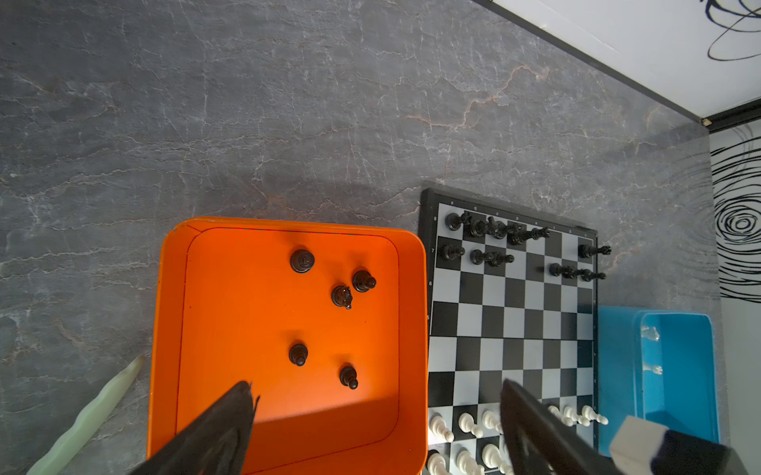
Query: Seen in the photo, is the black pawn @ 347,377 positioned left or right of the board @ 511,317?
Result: Left
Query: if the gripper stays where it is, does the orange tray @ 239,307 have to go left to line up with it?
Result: Nope
